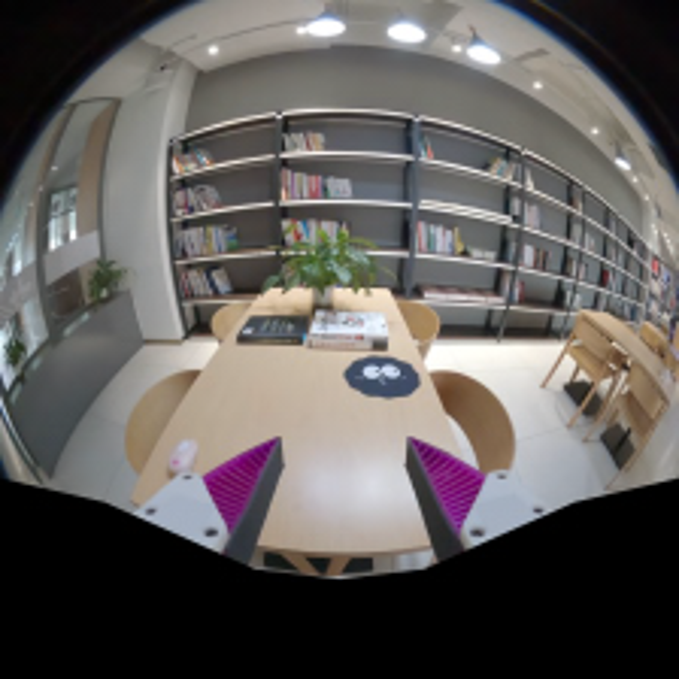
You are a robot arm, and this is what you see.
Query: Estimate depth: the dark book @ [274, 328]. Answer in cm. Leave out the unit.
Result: 95.9
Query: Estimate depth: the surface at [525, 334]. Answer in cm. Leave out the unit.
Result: 258.1
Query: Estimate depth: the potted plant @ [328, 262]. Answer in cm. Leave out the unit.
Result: 90.5
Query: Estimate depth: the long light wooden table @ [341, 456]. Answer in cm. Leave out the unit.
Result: 51.7
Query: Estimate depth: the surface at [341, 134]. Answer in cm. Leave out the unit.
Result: 184.1
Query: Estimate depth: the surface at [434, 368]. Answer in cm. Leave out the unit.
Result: 212.6
